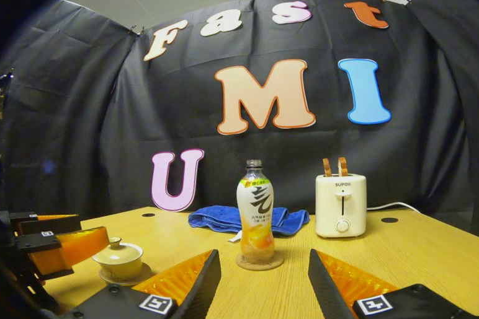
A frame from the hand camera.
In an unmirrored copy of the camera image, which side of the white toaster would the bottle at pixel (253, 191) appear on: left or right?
left

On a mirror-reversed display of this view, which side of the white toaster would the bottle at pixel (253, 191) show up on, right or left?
right

